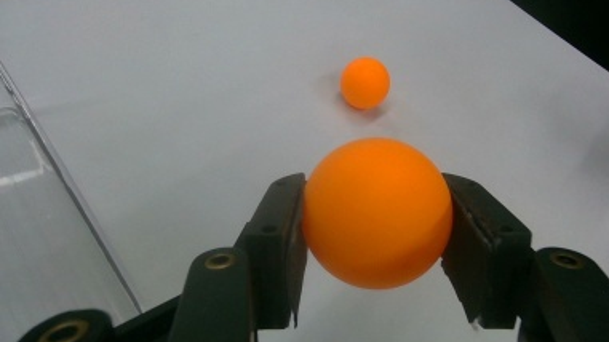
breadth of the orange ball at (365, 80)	3.7 centimeters
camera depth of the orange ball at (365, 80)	26.3 centimeters
